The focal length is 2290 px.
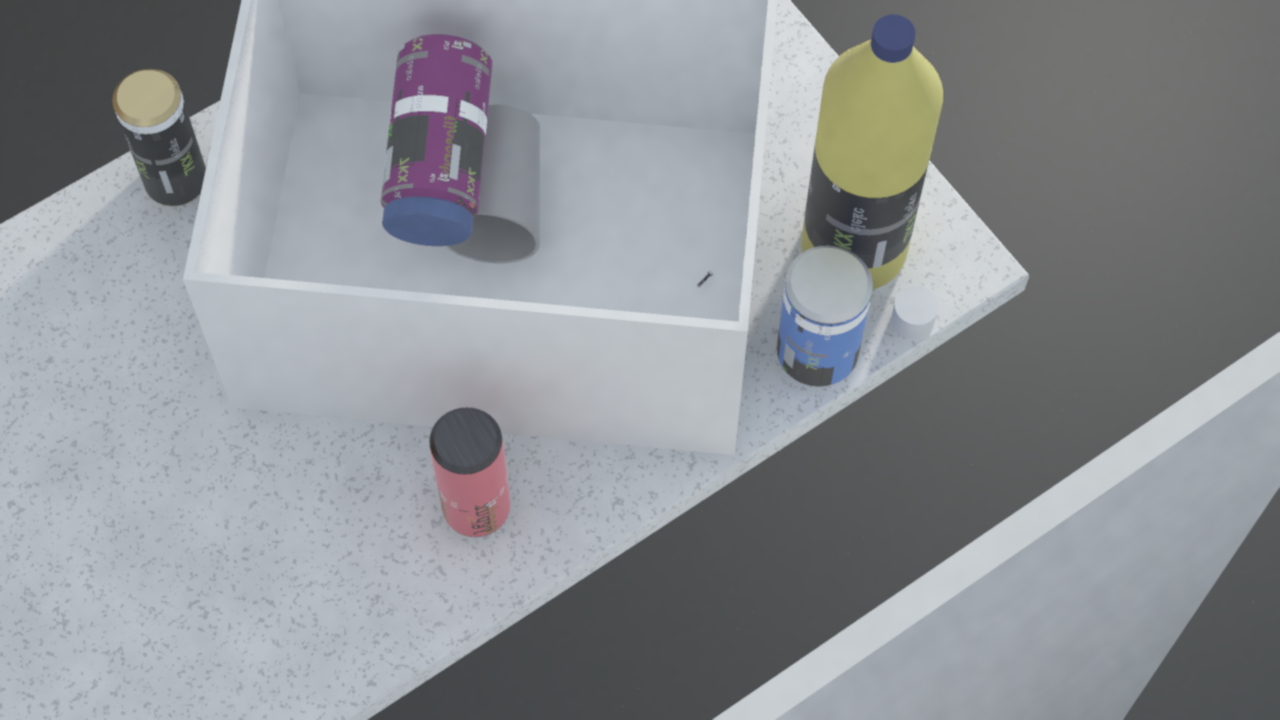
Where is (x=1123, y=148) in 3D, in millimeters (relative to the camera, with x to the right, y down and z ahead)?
(584, -255, 2760)

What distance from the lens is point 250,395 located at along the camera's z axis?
1.787 meters

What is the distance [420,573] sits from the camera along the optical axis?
69.04 inches

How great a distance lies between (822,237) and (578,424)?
244 millimetres

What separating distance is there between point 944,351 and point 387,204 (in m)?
1.053

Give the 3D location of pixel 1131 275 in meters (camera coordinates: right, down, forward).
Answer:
(0.577, -0.099, 2.685)

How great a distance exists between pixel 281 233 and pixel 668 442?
0.370 metres

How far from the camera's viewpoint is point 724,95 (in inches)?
73.70

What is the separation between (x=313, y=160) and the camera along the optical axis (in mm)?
1908

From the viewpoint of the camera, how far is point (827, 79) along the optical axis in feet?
5.473

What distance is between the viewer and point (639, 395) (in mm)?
1714

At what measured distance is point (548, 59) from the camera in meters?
1.850

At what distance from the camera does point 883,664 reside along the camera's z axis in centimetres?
134.3

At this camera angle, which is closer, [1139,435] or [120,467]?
[1139,435]

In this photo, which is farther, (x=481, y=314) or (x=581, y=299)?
(x=581, y=299)

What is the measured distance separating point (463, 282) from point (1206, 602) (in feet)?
3.471

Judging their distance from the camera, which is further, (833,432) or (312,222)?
(833,432)

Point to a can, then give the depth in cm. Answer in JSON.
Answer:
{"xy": [470, 471], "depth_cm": 164.8}
